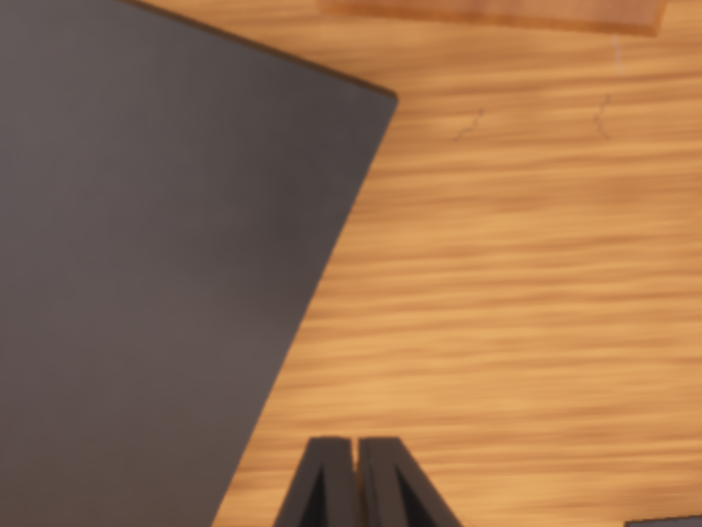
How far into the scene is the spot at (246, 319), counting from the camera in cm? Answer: 11.9
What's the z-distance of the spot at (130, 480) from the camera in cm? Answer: 13.2
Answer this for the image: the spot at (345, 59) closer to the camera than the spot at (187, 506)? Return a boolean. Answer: True
